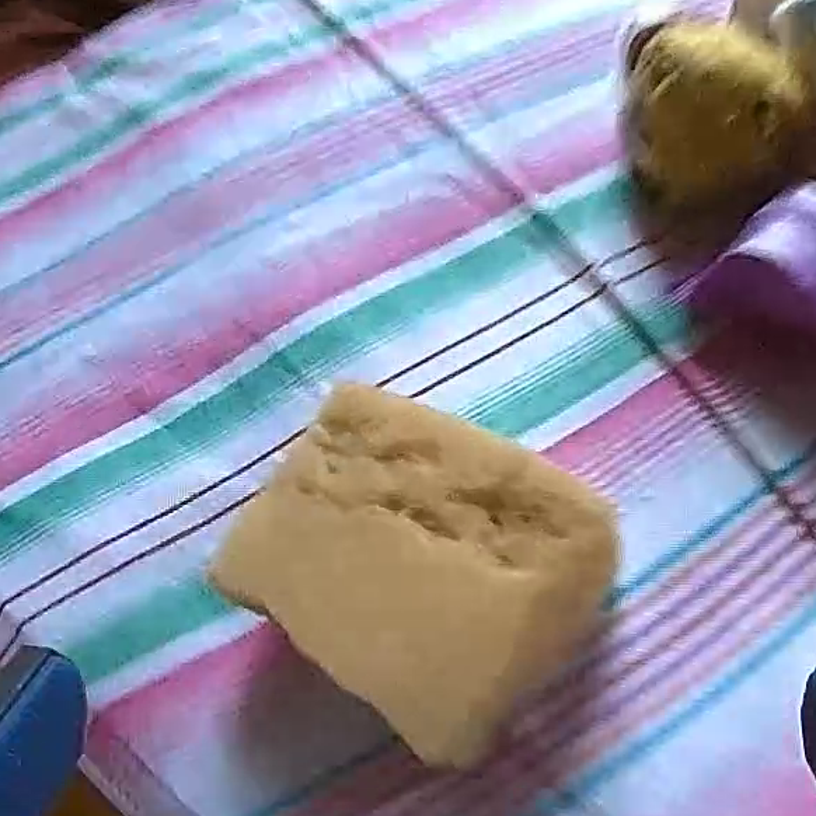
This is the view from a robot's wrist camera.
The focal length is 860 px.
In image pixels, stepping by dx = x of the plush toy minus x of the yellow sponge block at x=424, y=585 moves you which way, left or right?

Right.

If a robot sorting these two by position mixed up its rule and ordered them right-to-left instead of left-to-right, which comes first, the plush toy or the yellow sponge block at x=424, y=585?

The plush toy.

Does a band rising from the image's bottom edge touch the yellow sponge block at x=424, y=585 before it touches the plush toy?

Yes.

